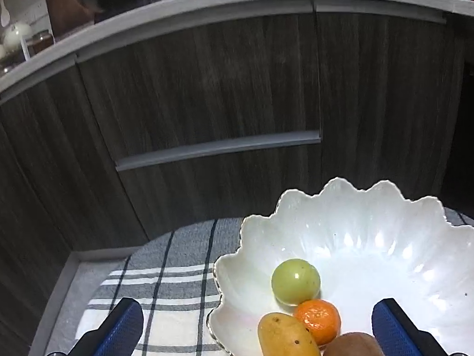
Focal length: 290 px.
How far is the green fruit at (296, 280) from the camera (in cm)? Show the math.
True size ≈ 4.8 cm
Edges: (272, 291), (317, 272)
Size in pixels = sqrt((317 - 272)^2 + (291 - 272)^2) = 49 px
Distance from the camera = focal length * true size / size in pixels = 290 * 4.8 / 49 = 28.4 cm
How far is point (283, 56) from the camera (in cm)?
58.3
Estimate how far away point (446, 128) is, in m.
0.674
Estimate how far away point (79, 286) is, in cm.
97.2
